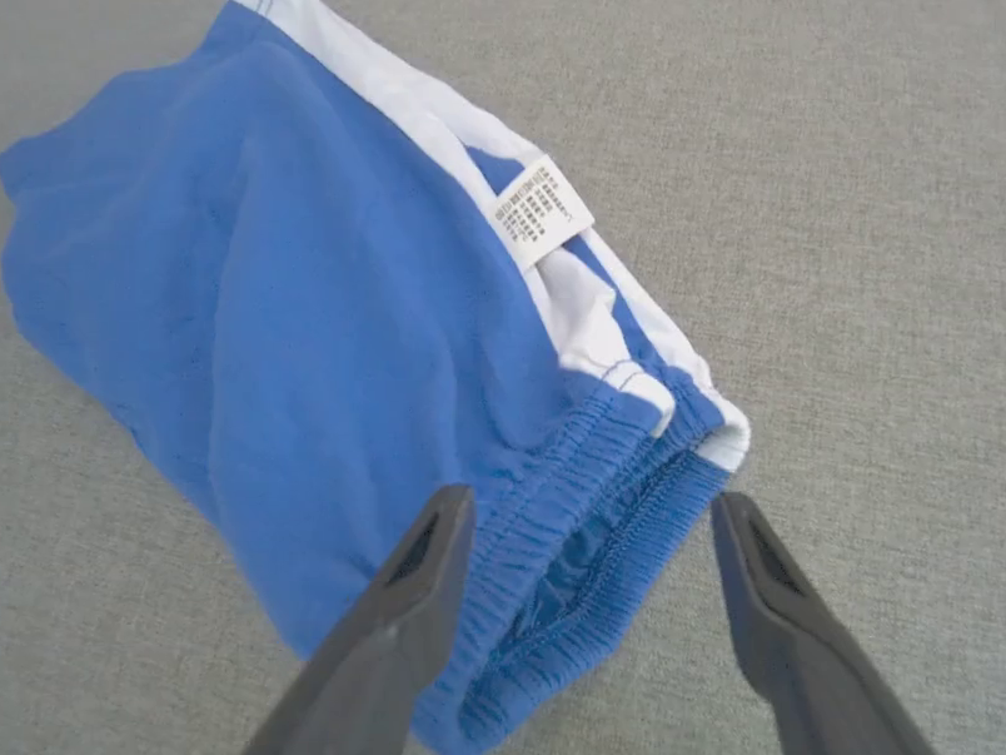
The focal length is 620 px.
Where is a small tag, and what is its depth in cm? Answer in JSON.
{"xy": [538, 214], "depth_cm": 18.0}
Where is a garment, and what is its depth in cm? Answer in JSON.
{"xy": [265, 279], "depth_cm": 17.7}
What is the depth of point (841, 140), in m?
0.218
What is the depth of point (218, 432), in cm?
16.1
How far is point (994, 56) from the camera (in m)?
0.231
